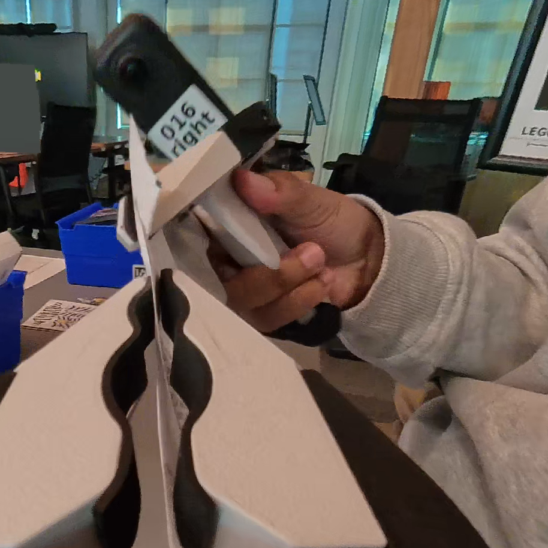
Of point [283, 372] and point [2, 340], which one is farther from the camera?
point [2, 340]
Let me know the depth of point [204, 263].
21.9 centimeters
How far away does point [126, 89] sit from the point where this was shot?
27.3 centimeters
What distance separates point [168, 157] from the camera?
29.8 centimeters
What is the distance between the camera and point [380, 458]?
8.1 centimeters
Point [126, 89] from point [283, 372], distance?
23.1 centimeters
